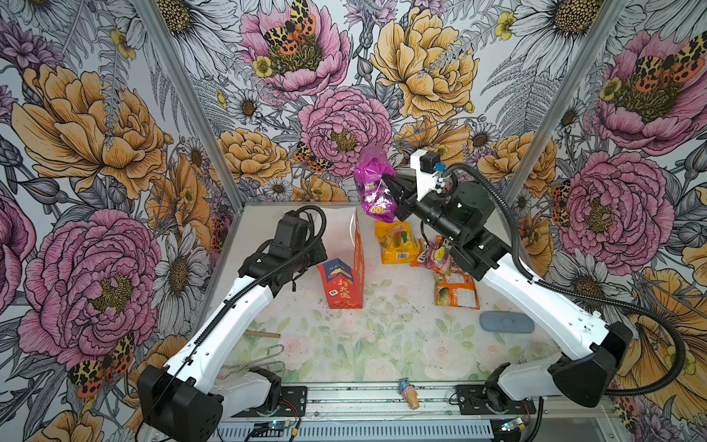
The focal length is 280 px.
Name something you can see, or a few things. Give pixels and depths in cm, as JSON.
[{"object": "metal wire tongs", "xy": [248, 365], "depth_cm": 81.4}, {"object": "wooden toy mallet", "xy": [248, 333], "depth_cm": 87.1}, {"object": "grey blue oval pad", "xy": [486, 319], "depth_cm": 89.6}, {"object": "small ice cream toy", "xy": [409, 393], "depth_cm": 74.2}]
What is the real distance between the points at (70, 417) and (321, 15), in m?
1.072
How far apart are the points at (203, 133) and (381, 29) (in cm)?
67.3
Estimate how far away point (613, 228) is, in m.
0.749
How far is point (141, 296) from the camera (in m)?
0.723
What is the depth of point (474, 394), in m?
0.762
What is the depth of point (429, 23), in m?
0.776
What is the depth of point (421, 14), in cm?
75.7
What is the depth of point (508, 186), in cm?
121.2
